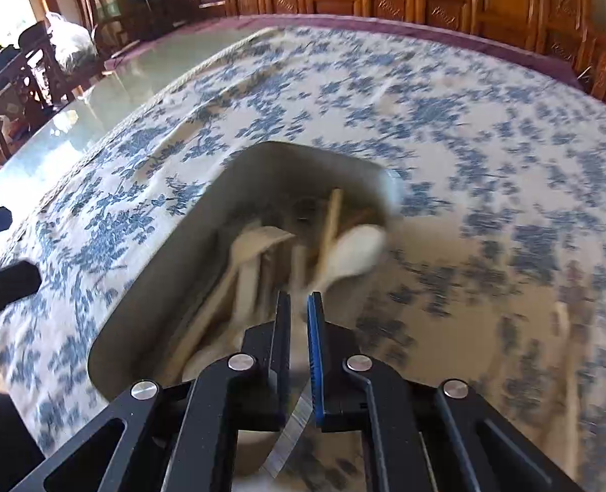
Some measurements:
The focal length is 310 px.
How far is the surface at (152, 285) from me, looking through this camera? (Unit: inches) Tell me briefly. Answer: The distance between the lens and the surface at (152, 285) is 7.0 inches.
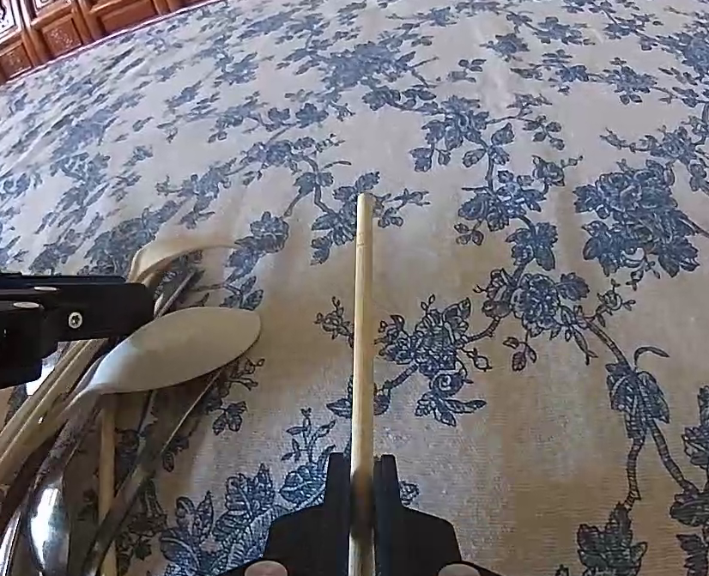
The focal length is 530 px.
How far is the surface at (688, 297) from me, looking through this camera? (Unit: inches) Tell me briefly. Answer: The distance between the lens and the surface at (688, 297) is 6.0 inches.
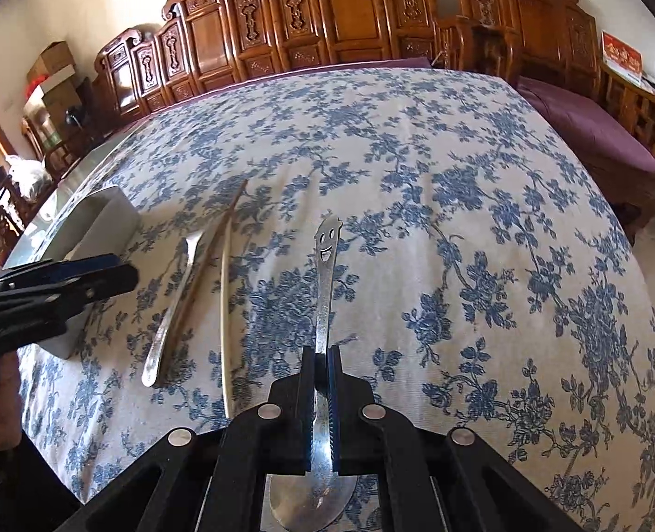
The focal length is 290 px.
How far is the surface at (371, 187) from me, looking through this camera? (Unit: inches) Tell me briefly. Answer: The distance between the lens and the surface at (371, 187) is 9.8 inches.
